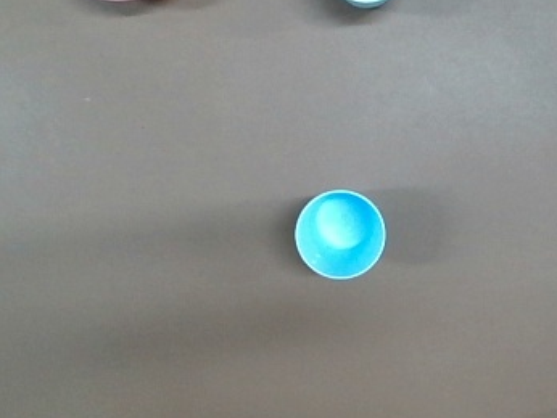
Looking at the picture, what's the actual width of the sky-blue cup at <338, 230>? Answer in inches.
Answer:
3.2 in
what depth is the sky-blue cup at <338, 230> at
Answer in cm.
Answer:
60.3 cm
